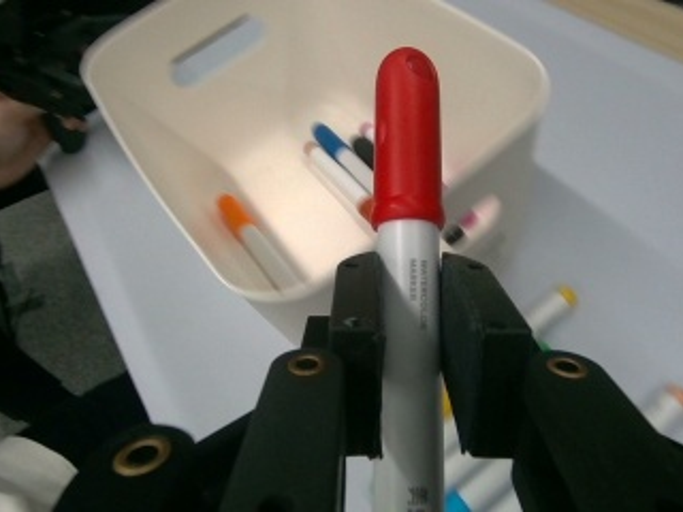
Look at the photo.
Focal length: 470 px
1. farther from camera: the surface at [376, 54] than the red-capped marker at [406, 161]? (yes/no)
Yes.
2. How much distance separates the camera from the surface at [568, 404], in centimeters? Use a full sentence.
From where the picture was taken, the surface at [568, 404] is about 6.0cm away.
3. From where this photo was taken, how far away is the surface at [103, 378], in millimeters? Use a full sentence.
The distance between the lens and the surface at [103, 378] is 1182mm.
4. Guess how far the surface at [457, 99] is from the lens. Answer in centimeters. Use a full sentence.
Relative to the camera, the surface at [457, 99] sits at a depth of 29.5cm.
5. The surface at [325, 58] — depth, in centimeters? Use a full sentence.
The z-distance from the camera to the surface at [325, 58] is 39.6cm.
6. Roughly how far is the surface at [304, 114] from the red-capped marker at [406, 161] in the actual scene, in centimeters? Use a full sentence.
The actual distance between the surface at [304, 114] and the red-capped marker at [406, 161] is close to 33.5cm.
